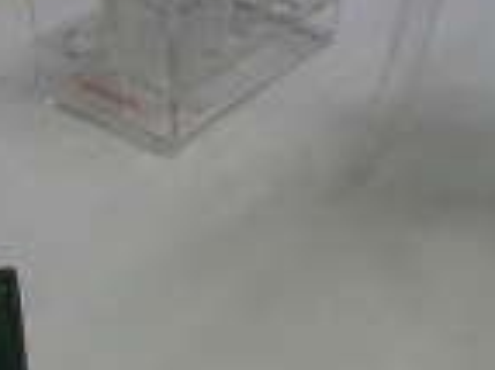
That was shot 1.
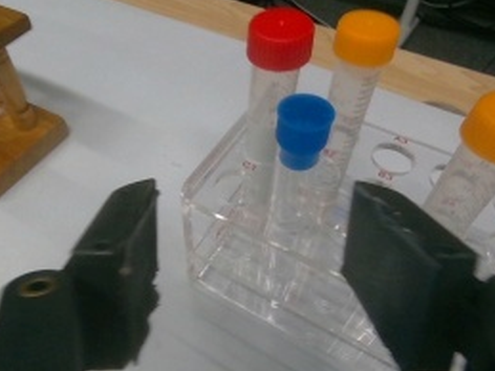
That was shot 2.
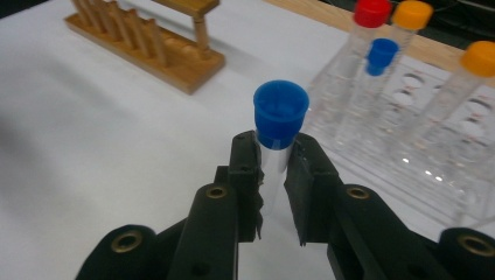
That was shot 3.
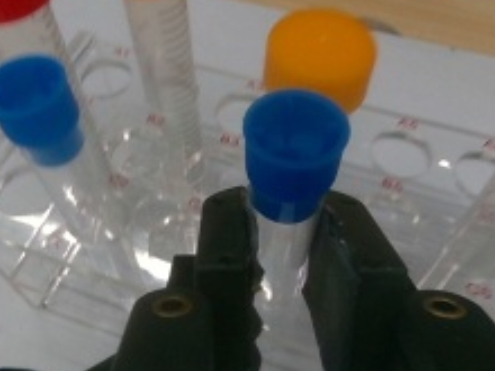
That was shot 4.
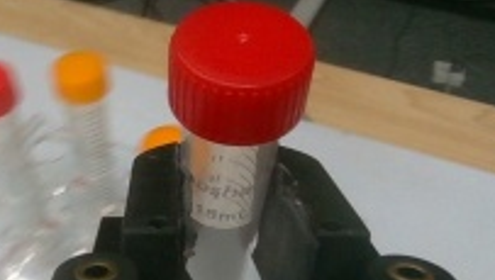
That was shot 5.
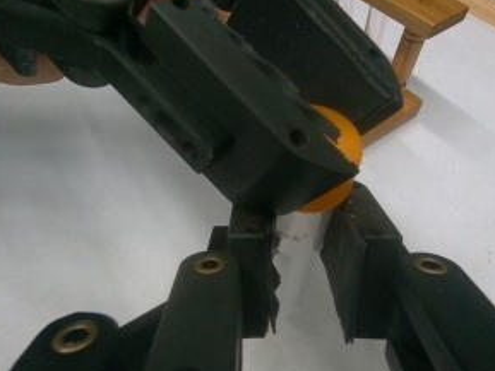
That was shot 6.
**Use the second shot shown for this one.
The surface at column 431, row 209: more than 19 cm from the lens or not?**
nope

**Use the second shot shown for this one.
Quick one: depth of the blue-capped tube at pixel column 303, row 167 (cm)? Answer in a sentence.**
It's roughly 13.2 cm from the lens.

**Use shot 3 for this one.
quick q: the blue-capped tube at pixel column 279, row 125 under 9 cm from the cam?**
yep

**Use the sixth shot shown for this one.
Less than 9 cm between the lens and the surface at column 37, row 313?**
nope

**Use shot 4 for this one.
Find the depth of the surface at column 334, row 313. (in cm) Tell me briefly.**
About 8.3 cm.

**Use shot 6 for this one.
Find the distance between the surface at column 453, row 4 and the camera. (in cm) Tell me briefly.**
Close to 20.9 cm.

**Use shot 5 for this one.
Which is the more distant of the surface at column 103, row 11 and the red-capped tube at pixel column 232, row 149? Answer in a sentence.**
The surface at column 103, row 11 sits farther back.

